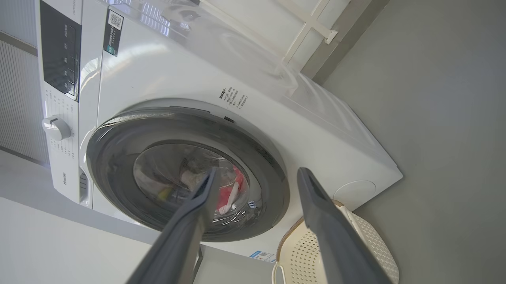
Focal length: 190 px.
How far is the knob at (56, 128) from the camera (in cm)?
38.8
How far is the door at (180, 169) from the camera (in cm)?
37.5
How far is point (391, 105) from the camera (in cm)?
59.6
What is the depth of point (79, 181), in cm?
48.6
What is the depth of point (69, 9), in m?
0.270
